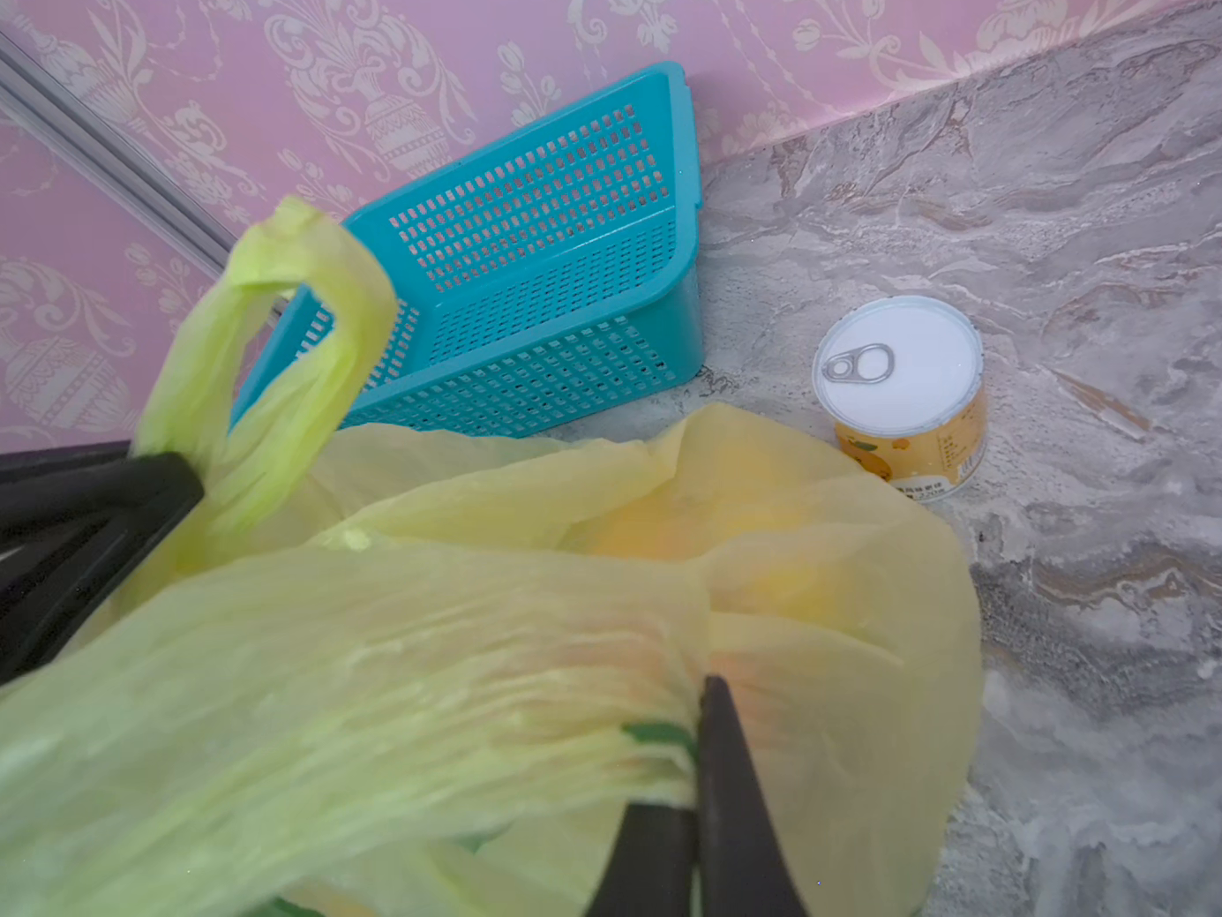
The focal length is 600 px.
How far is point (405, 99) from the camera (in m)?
0.57
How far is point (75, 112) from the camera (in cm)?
60.7
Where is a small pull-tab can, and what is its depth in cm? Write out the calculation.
Pixel: (906, 390)
Opposite edges: (822, 405), (985, 392)
Span in the image = √((985 - 822)² + (405 - 392)²) = 164 px
Real span ≈ 6.8 cm
Distance = focal length · real span / span in the image = 600 · 6.8 / 164 = 24.9 cm
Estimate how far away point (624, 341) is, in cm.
34.9
